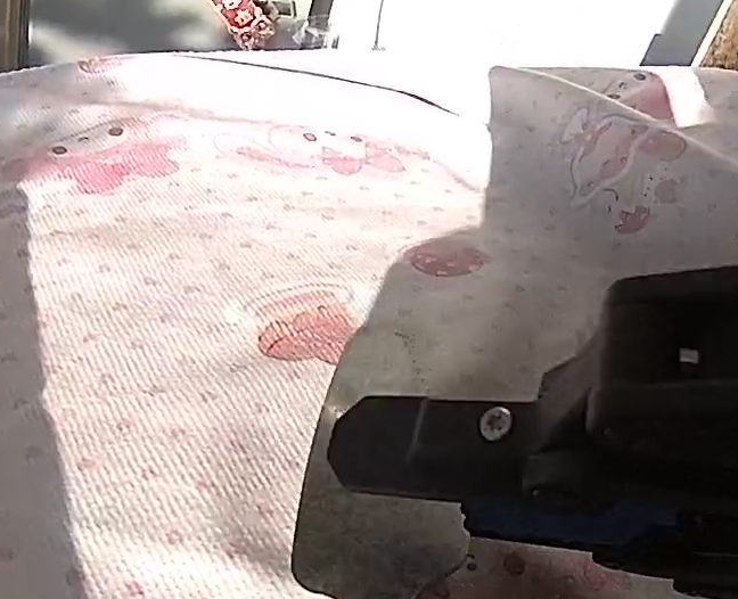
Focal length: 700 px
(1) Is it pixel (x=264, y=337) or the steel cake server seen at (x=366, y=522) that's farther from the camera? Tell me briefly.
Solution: The farther one is pixel (x=264, y=337).
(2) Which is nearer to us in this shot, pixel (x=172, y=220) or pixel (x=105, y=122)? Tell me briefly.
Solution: Closer: pixel (x=172, y=220)
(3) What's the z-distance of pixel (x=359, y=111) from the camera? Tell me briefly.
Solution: Approximately 12.0 in.
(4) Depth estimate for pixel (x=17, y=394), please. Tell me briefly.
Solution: Looks like 5.8 in.
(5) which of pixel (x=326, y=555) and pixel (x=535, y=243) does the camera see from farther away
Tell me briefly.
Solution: That's pixel (x=535, y=243).
